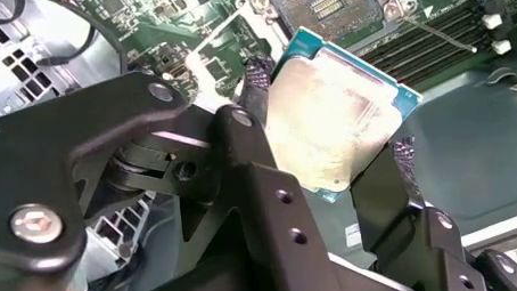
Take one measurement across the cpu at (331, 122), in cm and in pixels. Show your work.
Actual span ≈ 4.2 cm
Edge pixels: (270, 85), (379, 151)
Span in pixels = sqrt((379 - 270)^2 + (151 - 85)^2) = 127 px
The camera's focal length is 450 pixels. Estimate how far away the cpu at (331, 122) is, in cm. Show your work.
Depth = focal length * actual span / span in pixels = 450 * 4.2 / 127 = 14.9 cm
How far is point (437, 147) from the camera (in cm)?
28.1
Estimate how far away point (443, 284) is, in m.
0.09
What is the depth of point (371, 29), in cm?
30.2
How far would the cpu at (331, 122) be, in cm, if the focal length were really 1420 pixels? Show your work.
Depth = focal length * actual span / span in pixels = 1420 * 4.2 / 127 = 47.0 cm
